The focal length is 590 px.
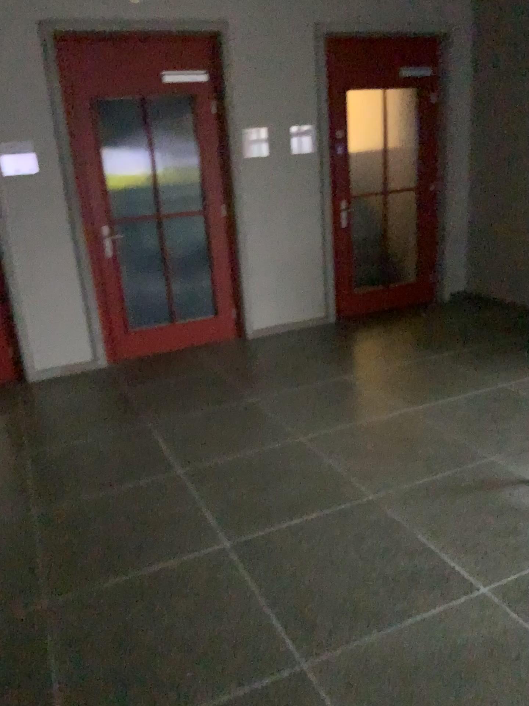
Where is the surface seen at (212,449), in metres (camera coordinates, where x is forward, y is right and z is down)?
(3.17, -0.27, 0.56)

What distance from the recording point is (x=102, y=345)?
4.69 meters

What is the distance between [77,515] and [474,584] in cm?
167

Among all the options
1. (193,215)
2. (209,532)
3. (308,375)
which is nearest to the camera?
(209,532)

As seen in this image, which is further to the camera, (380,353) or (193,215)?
(193,215)

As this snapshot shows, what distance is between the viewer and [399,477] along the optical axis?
2758mm

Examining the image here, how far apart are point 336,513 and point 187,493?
704mm

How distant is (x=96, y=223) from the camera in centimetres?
450

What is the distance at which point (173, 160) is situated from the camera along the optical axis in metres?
4.70

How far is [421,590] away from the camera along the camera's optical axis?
79.6 inches

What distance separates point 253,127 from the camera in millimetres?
4754

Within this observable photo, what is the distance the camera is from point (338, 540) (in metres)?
2.33

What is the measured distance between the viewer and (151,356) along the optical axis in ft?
15.8

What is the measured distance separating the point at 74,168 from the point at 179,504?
2.79 metres

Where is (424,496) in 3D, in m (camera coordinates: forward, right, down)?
(2.58, 0.70, 0.66)

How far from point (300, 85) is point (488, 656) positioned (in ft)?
14.4

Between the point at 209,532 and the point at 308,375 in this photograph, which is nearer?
the point at 209,532

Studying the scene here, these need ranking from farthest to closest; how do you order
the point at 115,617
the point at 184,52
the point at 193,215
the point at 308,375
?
the point at 193,215
the point at 184,52
the point at 308,375
the point at 115,617

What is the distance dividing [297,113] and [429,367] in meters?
2.39

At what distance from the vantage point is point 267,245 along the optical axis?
500 cm

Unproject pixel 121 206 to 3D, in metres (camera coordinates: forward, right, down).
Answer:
(4.69, -1.13, -1.10)

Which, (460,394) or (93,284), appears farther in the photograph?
(93,284)

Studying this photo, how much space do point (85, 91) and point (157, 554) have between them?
3384 mm
